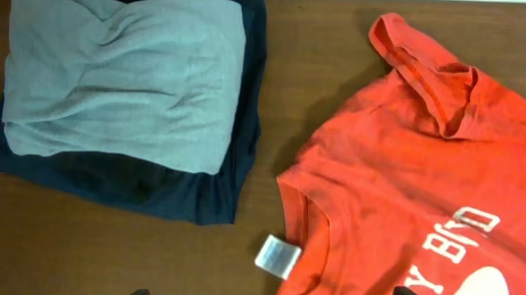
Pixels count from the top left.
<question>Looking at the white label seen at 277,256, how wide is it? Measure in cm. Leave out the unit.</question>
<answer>3.7</answer>
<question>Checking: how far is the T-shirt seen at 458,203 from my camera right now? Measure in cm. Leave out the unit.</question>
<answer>38.8</answer>
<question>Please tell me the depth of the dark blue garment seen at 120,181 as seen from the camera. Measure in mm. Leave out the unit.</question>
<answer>362</answer>
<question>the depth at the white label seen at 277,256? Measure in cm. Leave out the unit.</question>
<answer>38.8</answer>
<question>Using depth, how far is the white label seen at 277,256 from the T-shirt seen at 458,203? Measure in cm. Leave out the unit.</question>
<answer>19.7</answer>
